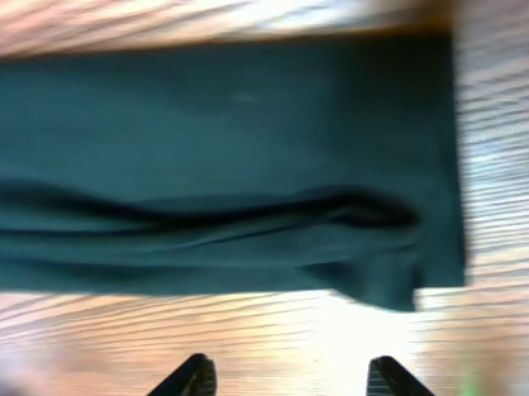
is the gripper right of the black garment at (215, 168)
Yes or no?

yes

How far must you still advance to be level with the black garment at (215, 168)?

10.3 centimetres

